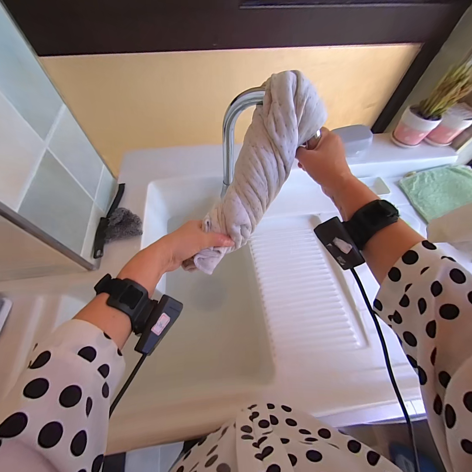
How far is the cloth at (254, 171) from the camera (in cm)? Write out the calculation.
Endpoints: (300, 71), (207, 274)
Actual size ≈ 34.2 cm
Size in the image = √((300 - 207)² + (274 - 71)²) = 223 px
Focal length ≈ 210 px
Distance = focal length × actual size / size in the image = 210 × 34.2 / 223 = 32.2 cm
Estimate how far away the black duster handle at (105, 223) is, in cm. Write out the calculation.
Endpoints: (119, 183), (94, 259)
Actual size ≈ 19.3 cm
Size in the image = √((119 - 94)² + (259 - 183)²) = 80 px
Distance = focal length × actual size / size in the image = 210 × 19.3 / 80 = 50.7 cm
